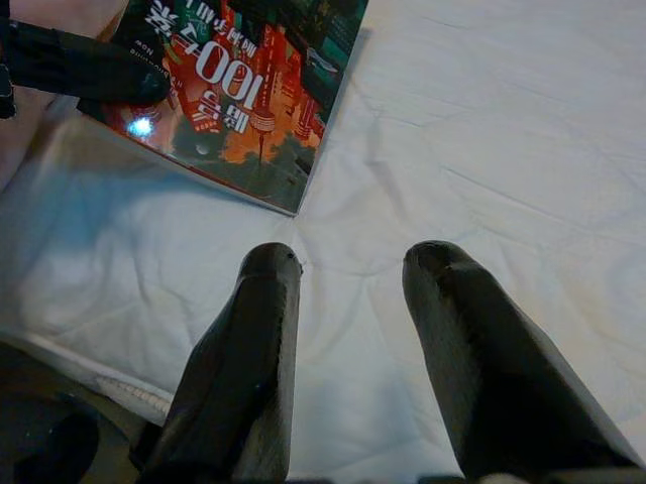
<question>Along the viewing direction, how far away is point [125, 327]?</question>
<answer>approximately 25.4 centimeters</answer>
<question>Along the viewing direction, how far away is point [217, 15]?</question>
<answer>approximately 25.5 centimeters</answer>
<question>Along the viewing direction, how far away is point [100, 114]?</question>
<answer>approximately 21.9 centimeters</answer>
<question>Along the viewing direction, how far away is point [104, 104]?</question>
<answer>approximately 22.0 centimeters</answer>
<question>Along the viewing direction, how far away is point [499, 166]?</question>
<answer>approximately 27.6 centimeters</answer>
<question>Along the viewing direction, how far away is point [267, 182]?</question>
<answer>approximately 26.8 centimeters</answer>
